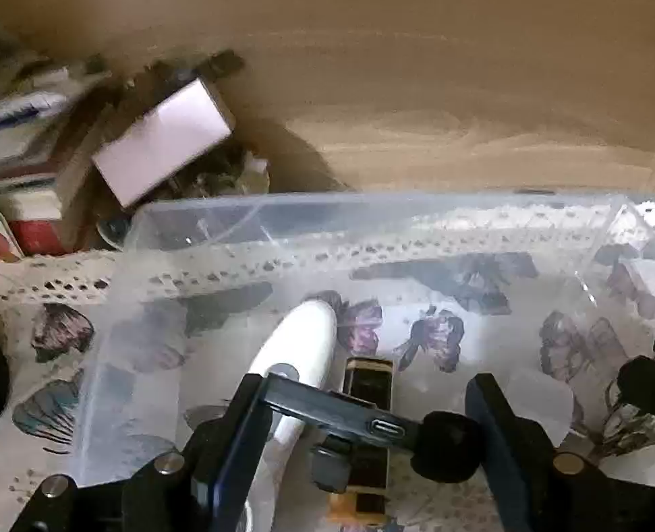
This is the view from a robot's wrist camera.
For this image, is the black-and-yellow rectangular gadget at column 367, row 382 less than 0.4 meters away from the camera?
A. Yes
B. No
A.
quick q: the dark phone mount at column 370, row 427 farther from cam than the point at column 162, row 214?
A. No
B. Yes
A.
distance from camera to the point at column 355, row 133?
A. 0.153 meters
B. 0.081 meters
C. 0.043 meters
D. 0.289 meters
D.
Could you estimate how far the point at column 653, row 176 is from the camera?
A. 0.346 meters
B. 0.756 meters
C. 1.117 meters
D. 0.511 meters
A.
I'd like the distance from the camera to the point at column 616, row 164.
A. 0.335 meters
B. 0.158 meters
A.
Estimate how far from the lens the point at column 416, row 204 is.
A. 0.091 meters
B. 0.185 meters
B.
